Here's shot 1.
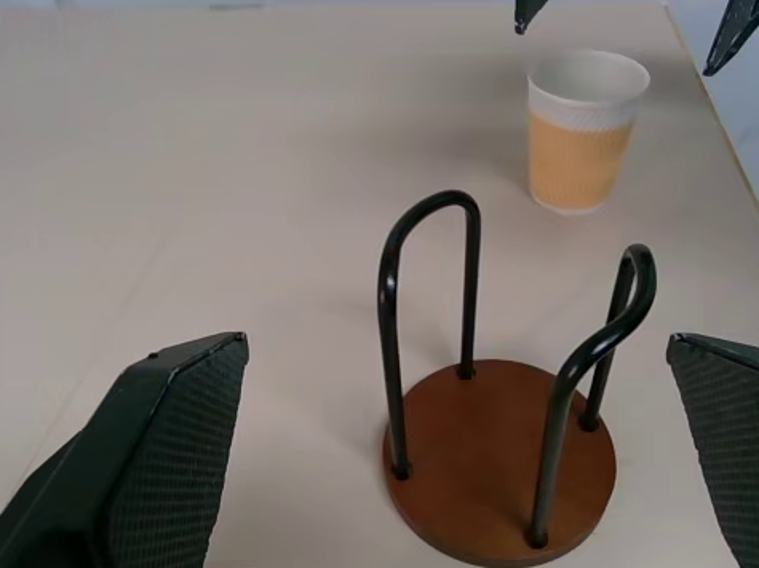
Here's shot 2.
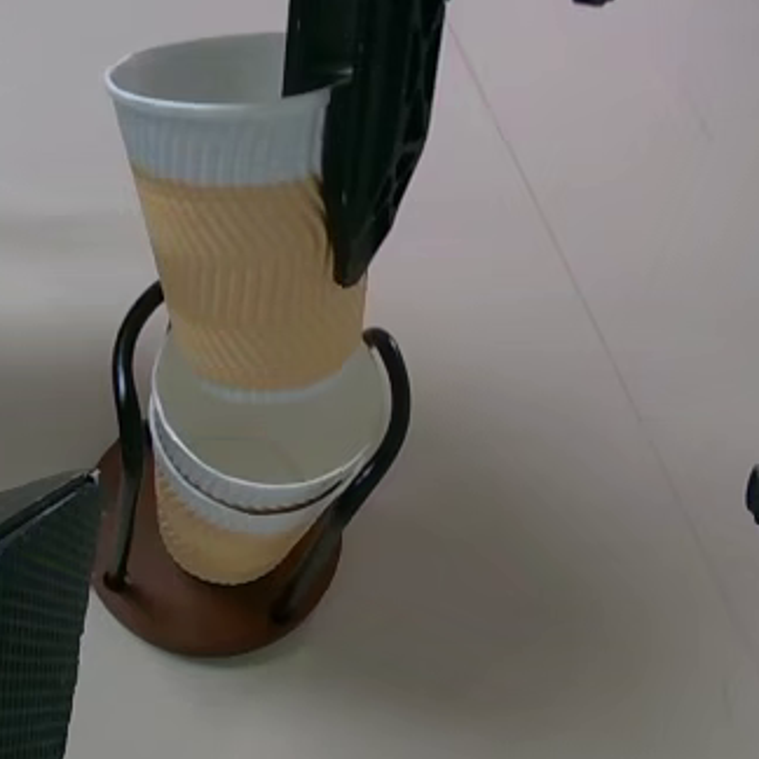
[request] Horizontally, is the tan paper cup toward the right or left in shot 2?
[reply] left
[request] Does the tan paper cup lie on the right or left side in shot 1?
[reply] right
